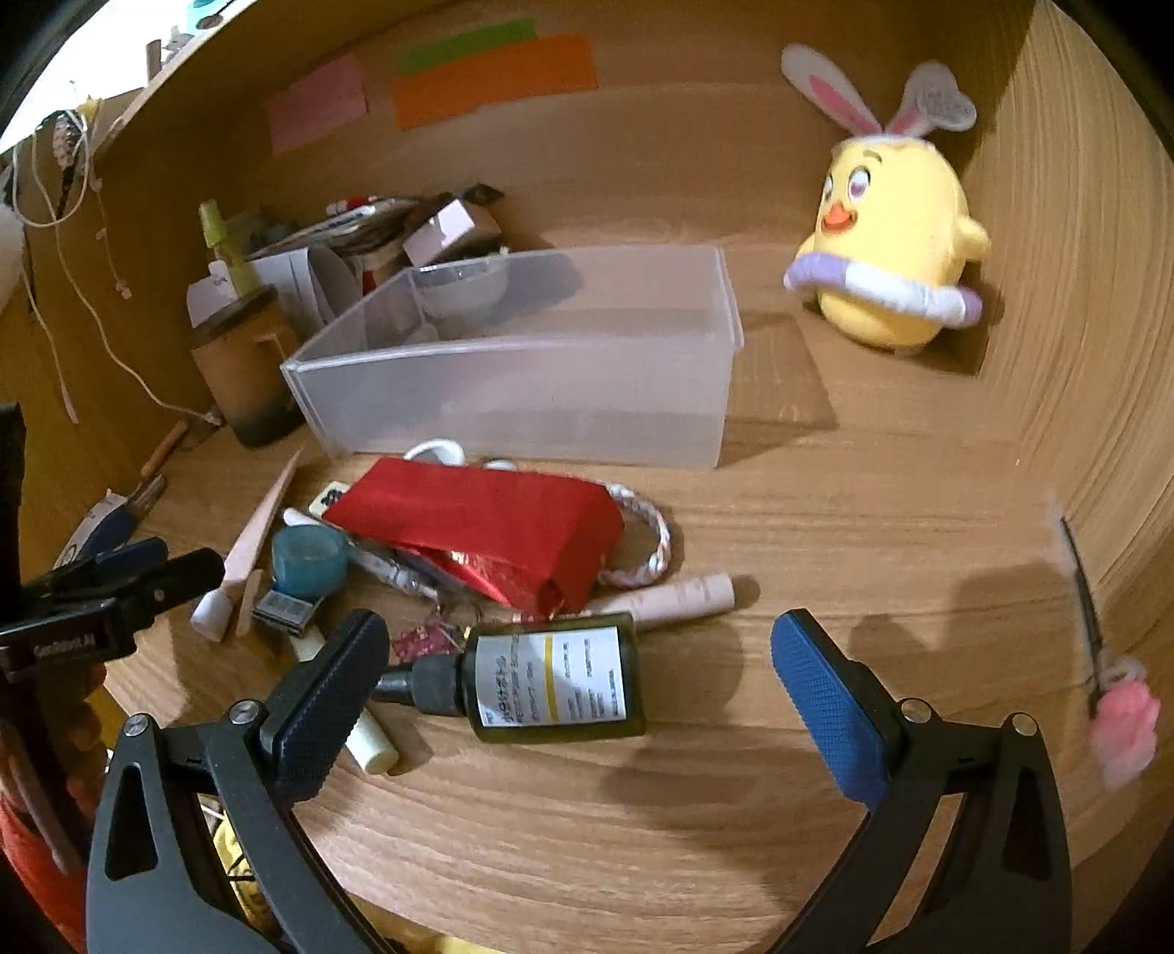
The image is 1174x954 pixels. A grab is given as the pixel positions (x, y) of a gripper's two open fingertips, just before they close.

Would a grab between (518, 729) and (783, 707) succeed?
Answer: No

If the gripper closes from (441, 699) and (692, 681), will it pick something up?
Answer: Yes

